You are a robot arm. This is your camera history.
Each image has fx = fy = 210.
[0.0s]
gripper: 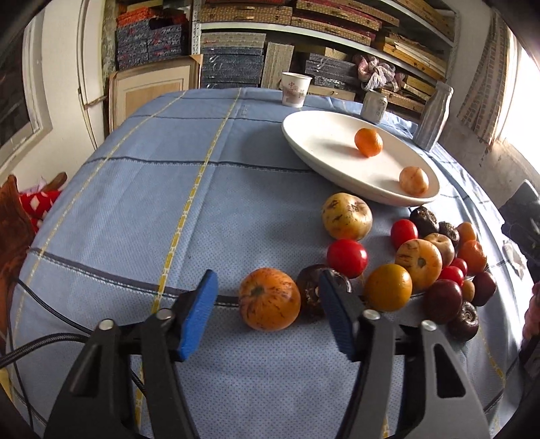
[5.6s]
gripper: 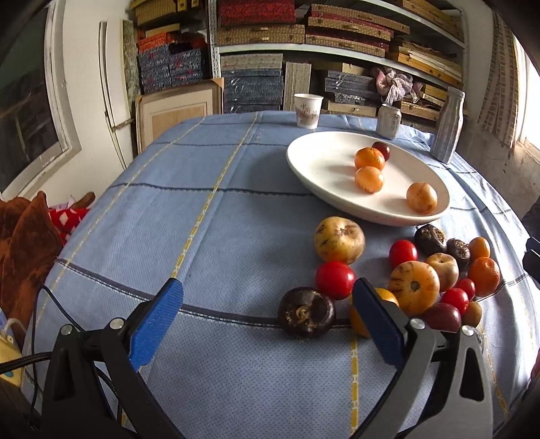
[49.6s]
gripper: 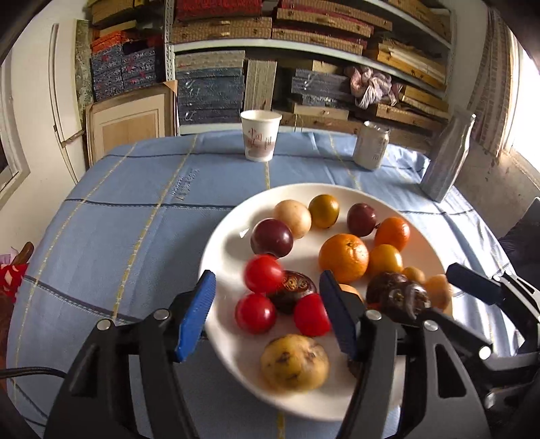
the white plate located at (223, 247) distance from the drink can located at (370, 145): 0.339 m.
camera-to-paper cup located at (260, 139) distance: 0.336 m.
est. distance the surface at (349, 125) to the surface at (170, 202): 1.223 m.
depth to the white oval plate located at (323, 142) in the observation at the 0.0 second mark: 0.300 m.
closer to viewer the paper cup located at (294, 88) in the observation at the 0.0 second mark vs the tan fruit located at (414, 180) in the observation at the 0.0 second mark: The tan fruit.
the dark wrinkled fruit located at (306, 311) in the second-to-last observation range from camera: 0.130 m.
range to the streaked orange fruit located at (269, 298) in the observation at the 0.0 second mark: 0.109 m.
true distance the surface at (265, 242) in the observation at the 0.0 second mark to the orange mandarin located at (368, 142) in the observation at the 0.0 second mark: 0.223 m.
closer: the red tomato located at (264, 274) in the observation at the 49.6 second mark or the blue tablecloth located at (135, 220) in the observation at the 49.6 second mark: The red tomato.
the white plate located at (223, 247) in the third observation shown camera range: 0.186 m.
